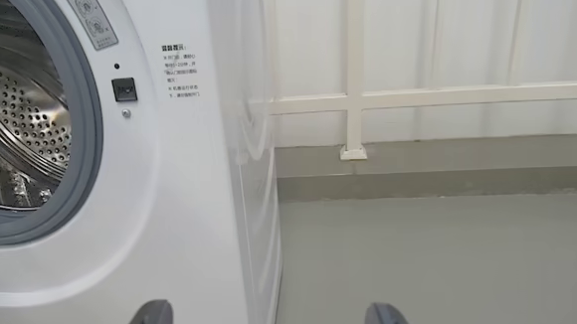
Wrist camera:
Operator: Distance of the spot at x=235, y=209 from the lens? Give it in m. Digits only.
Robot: 0.50
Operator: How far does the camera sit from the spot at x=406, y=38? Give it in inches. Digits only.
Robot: 50
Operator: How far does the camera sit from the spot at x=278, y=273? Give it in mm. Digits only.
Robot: 875
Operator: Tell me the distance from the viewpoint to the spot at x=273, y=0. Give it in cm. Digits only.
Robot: 122
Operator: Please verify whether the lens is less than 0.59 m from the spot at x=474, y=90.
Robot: No
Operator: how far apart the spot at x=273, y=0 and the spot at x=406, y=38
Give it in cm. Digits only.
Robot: 33
